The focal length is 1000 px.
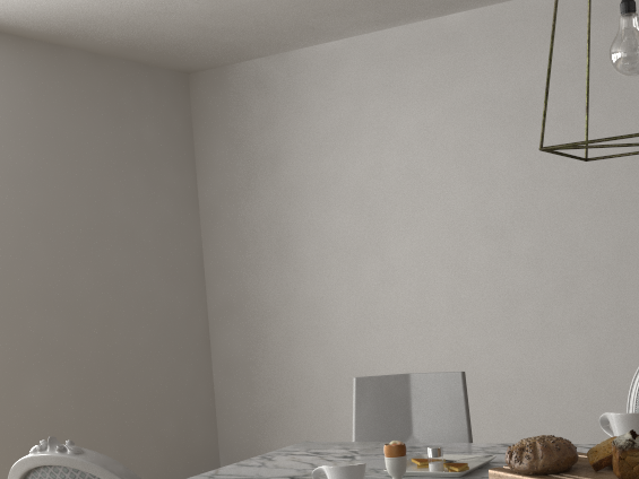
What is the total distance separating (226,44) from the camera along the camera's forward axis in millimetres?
5412

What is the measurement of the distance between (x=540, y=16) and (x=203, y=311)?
252cm

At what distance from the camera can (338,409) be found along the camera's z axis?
18.0ft

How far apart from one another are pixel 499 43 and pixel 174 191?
2.02 meters

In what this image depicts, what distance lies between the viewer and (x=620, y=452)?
193 centimetres

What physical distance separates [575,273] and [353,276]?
48.2 inches

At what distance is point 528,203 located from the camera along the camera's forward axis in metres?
4.93

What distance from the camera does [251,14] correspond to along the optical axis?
4873 millimetres

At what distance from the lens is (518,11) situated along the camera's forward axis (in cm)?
497

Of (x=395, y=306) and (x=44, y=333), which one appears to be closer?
(x=44, y=333)

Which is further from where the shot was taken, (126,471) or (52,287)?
(52,287)

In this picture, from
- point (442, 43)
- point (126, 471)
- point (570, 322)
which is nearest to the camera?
point (126, 471)

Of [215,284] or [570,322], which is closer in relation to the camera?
[570,322]

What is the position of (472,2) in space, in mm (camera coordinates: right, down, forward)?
(746, -1153, 4970)

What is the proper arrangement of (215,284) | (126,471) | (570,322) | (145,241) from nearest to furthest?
(126,471) < (570,322) < (145,241) < (215,284)

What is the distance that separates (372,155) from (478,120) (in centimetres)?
62

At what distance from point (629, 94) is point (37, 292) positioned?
2.95 m

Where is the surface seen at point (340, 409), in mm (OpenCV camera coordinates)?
(118, 939, 5481)

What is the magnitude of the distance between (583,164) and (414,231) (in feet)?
3.09

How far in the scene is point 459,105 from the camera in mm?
5126

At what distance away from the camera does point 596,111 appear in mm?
4760

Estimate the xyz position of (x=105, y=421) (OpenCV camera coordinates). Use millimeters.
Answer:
(-1105, 944, 5151)

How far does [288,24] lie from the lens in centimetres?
510
